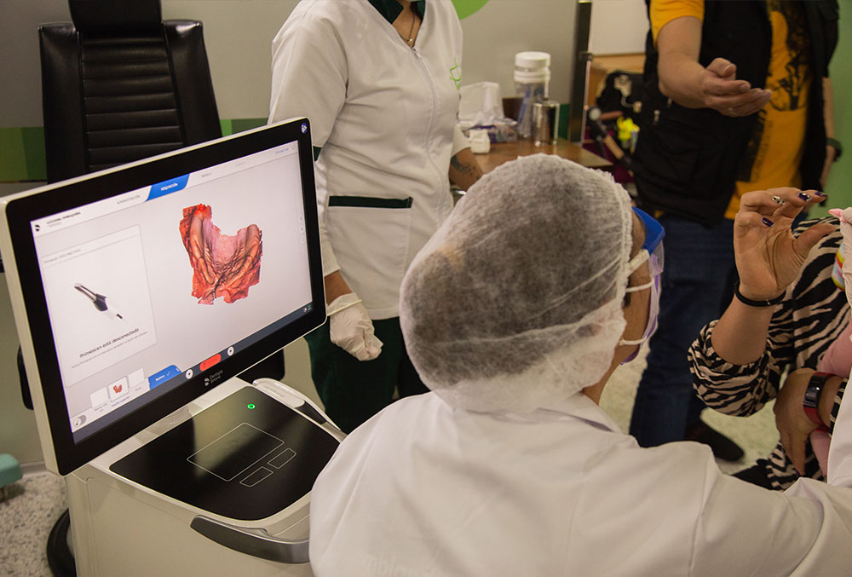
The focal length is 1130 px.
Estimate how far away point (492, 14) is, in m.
2.24
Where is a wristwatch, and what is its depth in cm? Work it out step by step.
Position in the image: (814, 398)
Edges: (813, 422), (816, 372)
Size in pixels = √((816 − 813)² + (422 − 372)²) = 50 px
Actual size ≈ 5.8 cm
Distance = focal length × actual size / size in pixels = 1130 × 5.8 / 50 = 131.1 cm
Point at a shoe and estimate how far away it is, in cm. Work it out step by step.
Position in the image: (714, 441)
Edges: (687, 425), (741, 458)
Size in pixels = √((741 − 687)² + (458 − 425)²) = 63 px
Actual size ≈ 12.5 cm
Distance = focal length × actual size / size in pixels = 1130 × 12.5 / 63 = 224.2 cm
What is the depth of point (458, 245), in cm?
108.0
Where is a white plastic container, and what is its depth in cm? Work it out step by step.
Position in the image: (531, 86)
Edges: (524, 138), (535, 52)
Size in pixels = √((535 − 524)² + (138 − 52)²) = 87 px
Actual size ≈ 17.3 cm
Distance = focal length × actual size / size in pixels = 1130 × 17.3 / 87 = 224.7 cm
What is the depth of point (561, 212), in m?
1.07
